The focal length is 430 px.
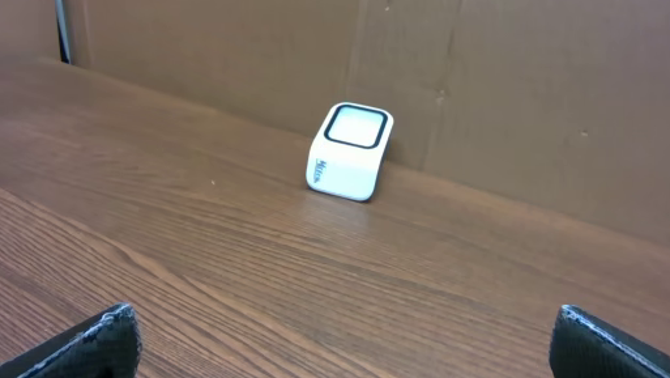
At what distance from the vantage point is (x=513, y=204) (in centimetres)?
58.3

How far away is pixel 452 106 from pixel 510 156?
0.106m

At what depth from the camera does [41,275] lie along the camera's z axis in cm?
35.5

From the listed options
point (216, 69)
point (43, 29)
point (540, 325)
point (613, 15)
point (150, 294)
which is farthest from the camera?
point (43, 29)

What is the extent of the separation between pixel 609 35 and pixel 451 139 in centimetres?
22.9

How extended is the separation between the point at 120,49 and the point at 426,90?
64.6 cm

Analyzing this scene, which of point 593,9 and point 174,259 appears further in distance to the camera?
point 593,9

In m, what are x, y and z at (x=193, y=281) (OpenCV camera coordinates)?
(-0.121, 0.080, 0.371)

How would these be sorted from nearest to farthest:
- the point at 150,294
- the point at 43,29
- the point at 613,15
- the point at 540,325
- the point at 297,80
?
the point at 150,294, the point at 540,325, the point at 613,15, the point at 297,80, the point at 43,29

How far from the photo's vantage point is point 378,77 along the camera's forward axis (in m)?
0.629

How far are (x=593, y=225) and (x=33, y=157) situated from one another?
72.5cm

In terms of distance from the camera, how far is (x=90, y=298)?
339 millimetres

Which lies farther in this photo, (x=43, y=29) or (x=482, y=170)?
(x=43, y=29)

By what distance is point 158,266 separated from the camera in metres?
0.382

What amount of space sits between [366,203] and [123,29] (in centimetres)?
65.4

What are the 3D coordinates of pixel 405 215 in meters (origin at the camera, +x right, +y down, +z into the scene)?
(0.086, 0.032, 0.518)

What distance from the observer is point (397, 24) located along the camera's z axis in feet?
1.927

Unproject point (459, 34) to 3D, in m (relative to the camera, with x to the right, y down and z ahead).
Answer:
(0.166, -0.207, 0.556)

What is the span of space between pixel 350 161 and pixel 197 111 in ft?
1.198

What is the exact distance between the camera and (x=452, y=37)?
0.560 m

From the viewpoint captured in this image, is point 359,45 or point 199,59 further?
point 199,59

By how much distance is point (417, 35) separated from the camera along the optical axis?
1.907ft

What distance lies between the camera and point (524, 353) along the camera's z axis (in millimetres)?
344
